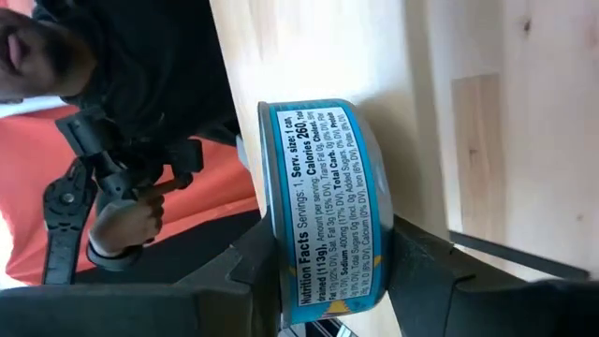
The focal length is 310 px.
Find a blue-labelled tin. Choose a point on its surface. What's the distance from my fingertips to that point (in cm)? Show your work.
Where the fingertips would meet: pixel (334, 222), depth ≈ 10.9 cm
Blue-labelled tin: pixel (328, 187), depth ≈ 8.9 cm
Ahead = object depth - fingertip depth = 8.9 - 10.9 = -2.0 cm
Right of the fingertips ≈ -0.4 cm
Down from the fingertips ≈ -1.3 cm
Straight-line distance = √(ahead² + right² + down²) = √((-2.0)² + (-0.4)² + (-1.3)²) = 2.4 cm
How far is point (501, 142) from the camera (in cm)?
22.8
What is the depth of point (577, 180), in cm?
19.3
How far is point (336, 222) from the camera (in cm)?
8.7
